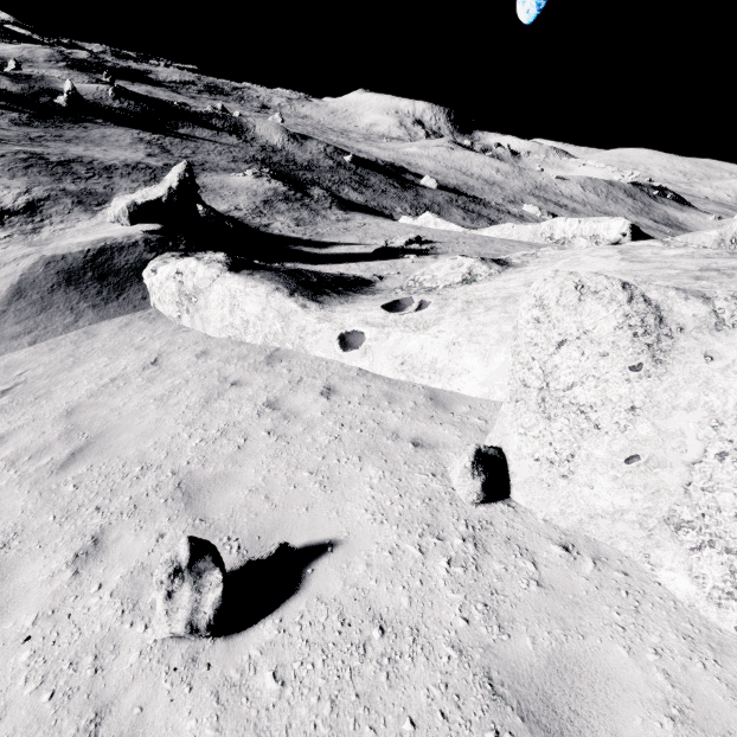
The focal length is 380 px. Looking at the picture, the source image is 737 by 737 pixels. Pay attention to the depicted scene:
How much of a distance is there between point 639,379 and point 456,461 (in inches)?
76.2

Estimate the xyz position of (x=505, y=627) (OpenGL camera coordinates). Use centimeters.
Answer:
(111, -209, -306)

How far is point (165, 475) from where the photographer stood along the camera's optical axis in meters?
5.43

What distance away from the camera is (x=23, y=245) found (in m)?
17.9

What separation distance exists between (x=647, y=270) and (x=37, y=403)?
12772 millimetres

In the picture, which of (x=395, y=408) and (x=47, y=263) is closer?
(x=395, y=408)

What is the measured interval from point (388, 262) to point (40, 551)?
18.6m

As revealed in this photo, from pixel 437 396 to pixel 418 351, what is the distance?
3.72 ft

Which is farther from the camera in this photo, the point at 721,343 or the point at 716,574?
the point at 721,343

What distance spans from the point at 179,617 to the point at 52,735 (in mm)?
1053

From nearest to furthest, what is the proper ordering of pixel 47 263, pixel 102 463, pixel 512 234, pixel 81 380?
pixel 102 463 < pixel 81 380 < pixel 47 263 < pixel 512 234

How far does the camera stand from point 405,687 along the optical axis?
277 cm

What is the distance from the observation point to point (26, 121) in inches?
2381

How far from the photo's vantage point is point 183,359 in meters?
9.38

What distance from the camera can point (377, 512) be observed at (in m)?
4.34

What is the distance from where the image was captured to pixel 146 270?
14644 mm

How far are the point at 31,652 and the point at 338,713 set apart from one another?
2.92m

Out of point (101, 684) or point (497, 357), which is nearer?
point (101, 684)

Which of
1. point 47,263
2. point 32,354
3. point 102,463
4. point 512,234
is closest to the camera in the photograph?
point 102,463

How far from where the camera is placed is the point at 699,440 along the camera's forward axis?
304 centimetres

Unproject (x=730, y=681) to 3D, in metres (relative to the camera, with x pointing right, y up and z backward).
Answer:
(2.47, -2.13, -2.58)

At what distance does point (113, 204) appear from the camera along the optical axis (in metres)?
17.8

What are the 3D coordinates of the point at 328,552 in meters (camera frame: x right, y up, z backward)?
(-0.41, -1.92, -3.93)
